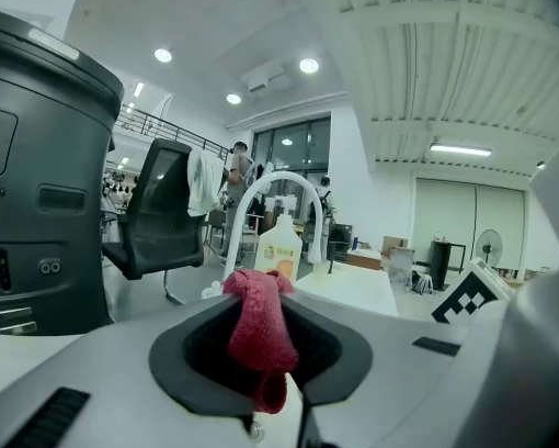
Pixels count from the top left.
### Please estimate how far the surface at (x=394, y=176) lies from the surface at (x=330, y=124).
260 centimetres.

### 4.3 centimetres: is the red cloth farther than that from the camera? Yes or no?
Yes.

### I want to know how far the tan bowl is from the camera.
Not in view.

